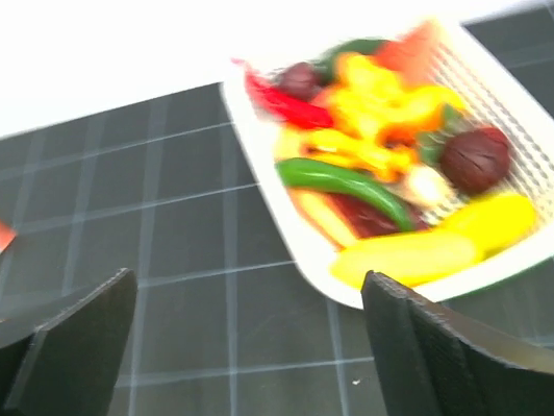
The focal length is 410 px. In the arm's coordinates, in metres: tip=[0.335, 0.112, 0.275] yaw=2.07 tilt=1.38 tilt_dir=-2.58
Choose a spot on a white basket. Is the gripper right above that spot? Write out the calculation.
White basket: pixel (550, 165)
Where the gripper would land: (336, 387)
Offset right in the picture ≈ 0.198 m
Offset up in the picture ≈ 0.158 m
Picture right, in the arm's axes = (cos(yaw), sin(yaw)) = (cos(2.07), sin(2.07)) = (-0.479, 0.878)
Picture up, in the arm's axes = (-sin(yaw), cos(yaw)) = (-0.878, -0.479)
Move = offset right * picture right + offset up * picture up = 0.198 * (-0.479, 0.878) + 0.158 * (-0.878, -0.479) = (-0.234, 0.098) m
Goal = tip + move = (0.335, 0.112) + (-0.234, 0.098) = (0.101, 0.210) m
Distance to move = sqrt((-0.234)^2 + 0.098^2) = 0.254 m
Lined up (within 0.02 m)? 0.254 >= 0.02, so no
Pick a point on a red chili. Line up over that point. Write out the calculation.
Red chili: pixel (302, 115)
Where the gripper would land: (336, 387)
Offset right in the picture ≈ -0.006 m
Offset up in the picture ≈ 0.275 m
Picture right, in the arm's axes = (cos(yaw), sin(yaw)) = (cos(2.07), sin(2.07)) = (-0.479, 0.878)
Picture up, in the arm's axes = (-sin(yaw), cos(yaw)) = (-0.878, -0.479)
Move = offset right * picture right + offset up * picture up = -0.006 * (-0.479, 0.878) + 0.275 * (-0.878, -0.479) = (-0.239, -0.137) m
Goal = tip + move = (0.335, 0.112) + (-0.239, -0.137) = (0.096, -0.025) m
Distance to move = sqrt((-0.239)^2 + (-0.137)^2) = 0.275 m
Already lined up (within 0.02 m)? 0.275 >= 0.02, so no
